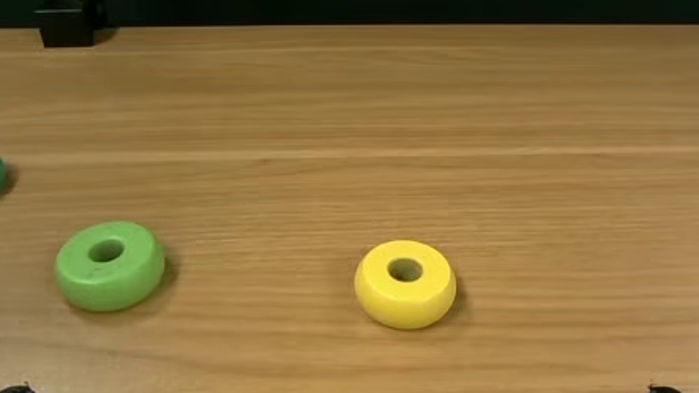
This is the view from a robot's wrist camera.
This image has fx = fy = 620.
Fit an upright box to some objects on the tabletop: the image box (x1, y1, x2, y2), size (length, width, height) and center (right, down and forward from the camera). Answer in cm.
- yellow ring: [355, 240, 456, 330], [4.7, 3.8, 2.1], [2.7, 4.6, 30.0] cm
- light green ring: [55, 221, 166, 313], [4.8, 4.7, 2.1], [-12.0, 3.9, 30.6] cm

